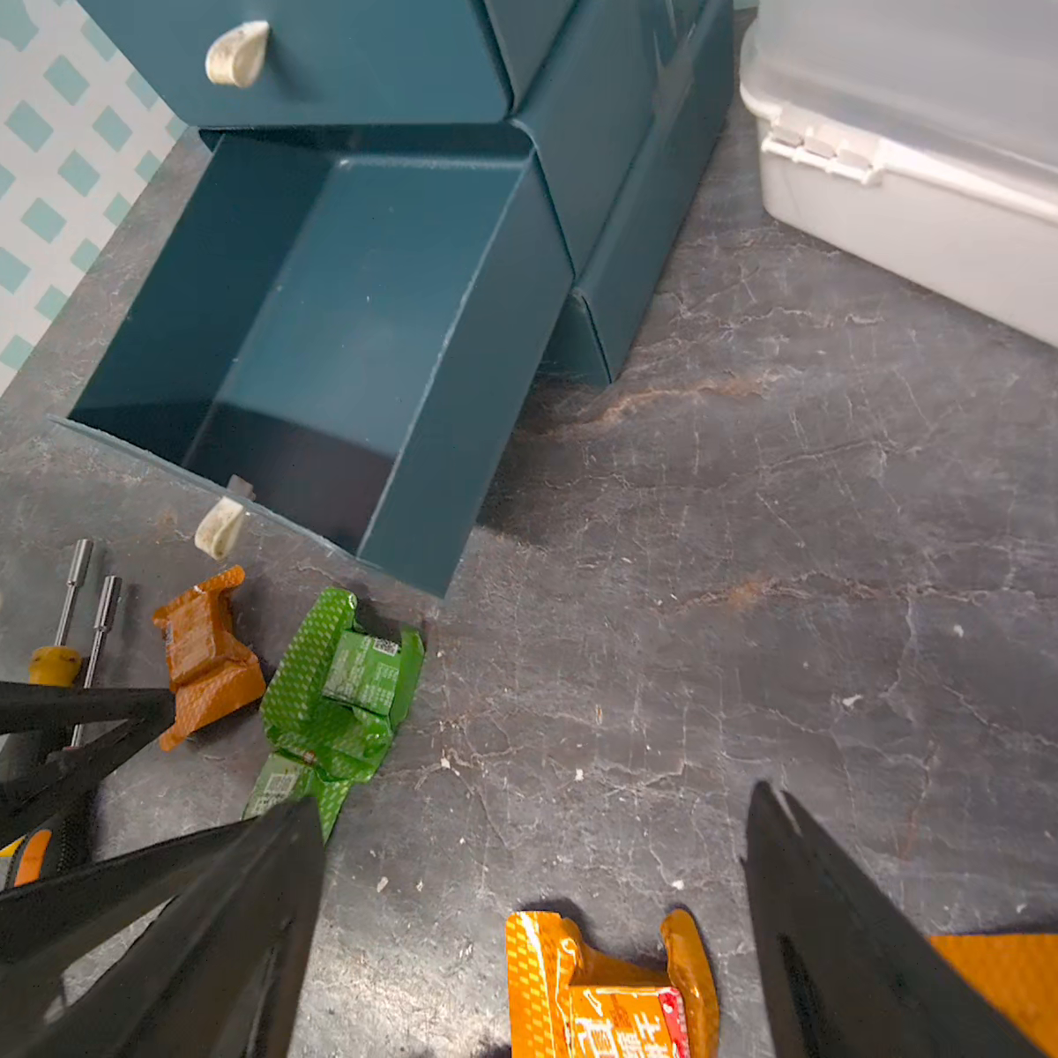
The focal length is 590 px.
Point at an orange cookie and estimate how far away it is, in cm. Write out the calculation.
Pixel: (604, 991)
Edge pixels: (510, 984), (714, 983)
Apparent size = √((714 - 510)² + (984 - 983)²) = 204 px
Actual size ≈ 7.5 cm
Distance = focal length × actual size / apparent size = 590 × 7.5 / 204 = 21.7 cm
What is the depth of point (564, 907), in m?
0.240
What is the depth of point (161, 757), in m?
0.338
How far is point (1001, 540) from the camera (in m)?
0.237
